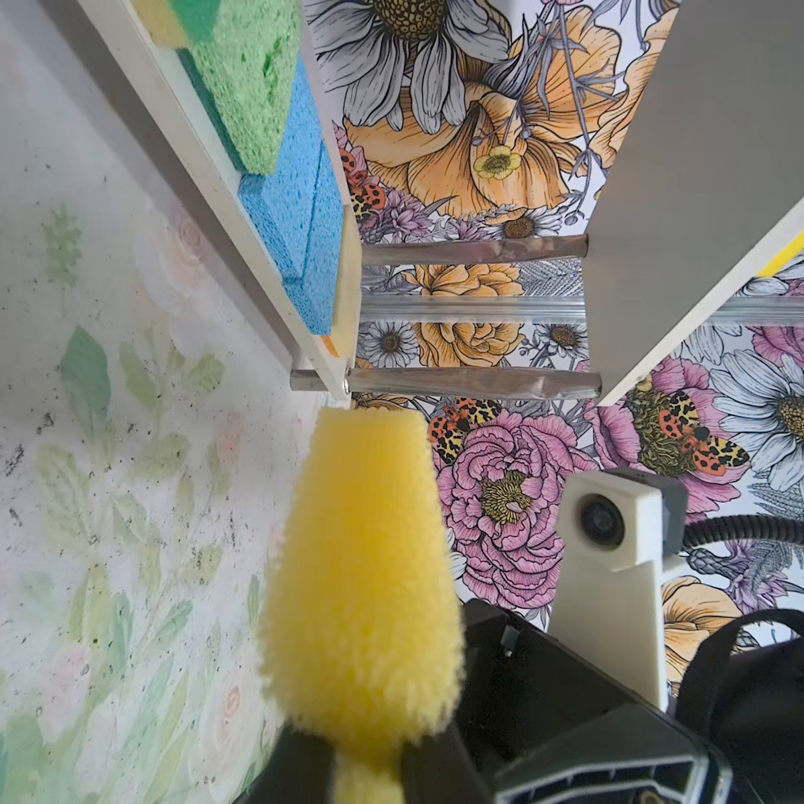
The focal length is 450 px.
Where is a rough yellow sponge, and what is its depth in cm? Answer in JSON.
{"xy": [360, 618], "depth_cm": 7.1}
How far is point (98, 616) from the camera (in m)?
0.24
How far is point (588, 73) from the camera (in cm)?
54.2
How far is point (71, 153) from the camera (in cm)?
21.2
